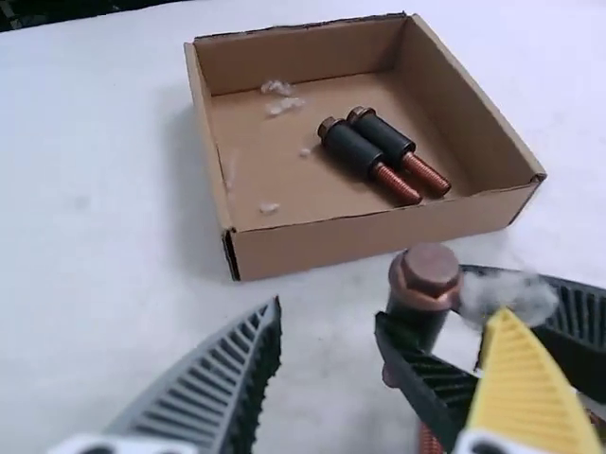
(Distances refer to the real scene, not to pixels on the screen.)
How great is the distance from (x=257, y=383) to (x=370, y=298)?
0.386 ft

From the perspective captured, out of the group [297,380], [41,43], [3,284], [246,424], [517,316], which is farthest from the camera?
[41,43]

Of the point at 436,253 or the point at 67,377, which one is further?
the point at 67,377

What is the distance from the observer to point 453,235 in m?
0.223

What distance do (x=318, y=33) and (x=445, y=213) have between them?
153mm

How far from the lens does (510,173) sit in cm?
21.8

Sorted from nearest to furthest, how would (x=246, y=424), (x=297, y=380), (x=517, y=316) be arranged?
(x=246, y=424) < (x=517, y=316) < (x=297, y=380)

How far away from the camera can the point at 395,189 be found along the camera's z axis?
0.239 m

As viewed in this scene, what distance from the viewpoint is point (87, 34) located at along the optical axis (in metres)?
0.361

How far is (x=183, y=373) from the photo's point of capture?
88 millimetres

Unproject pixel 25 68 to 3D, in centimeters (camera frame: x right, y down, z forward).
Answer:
(-22.0, -12.6, 33.6)

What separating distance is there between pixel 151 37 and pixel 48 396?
0.944 ft

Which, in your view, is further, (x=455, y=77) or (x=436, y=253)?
(x=455, y=77)

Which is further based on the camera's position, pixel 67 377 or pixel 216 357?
pixel 67 377

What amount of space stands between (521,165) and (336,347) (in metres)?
0.126

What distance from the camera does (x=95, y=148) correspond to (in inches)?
10.97

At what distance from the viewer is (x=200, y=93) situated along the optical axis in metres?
0.238

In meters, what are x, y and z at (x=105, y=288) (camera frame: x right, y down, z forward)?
(-0.100, 0.031, 0.217)

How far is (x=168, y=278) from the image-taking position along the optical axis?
21.9 cm

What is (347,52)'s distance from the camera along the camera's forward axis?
295mm

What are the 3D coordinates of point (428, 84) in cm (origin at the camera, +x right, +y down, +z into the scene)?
(8.0, -9.3, 27.7)

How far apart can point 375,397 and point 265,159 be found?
0.490ft

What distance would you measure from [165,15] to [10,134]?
16.8cm
